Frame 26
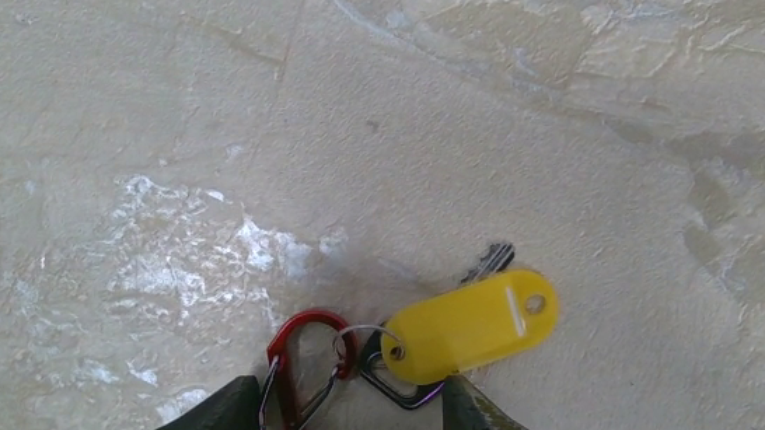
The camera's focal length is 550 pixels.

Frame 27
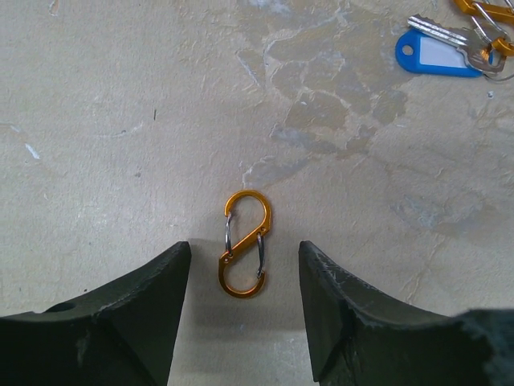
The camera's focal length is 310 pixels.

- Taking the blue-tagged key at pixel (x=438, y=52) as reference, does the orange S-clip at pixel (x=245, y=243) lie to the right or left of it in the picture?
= left
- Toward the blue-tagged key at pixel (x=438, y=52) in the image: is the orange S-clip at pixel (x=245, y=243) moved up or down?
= up
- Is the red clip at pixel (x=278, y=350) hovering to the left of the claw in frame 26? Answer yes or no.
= Yes
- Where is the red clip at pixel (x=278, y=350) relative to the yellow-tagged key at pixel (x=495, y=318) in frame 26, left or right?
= left
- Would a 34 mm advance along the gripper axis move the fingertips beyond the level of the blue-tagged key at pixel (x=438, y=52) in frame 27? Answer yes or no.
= No
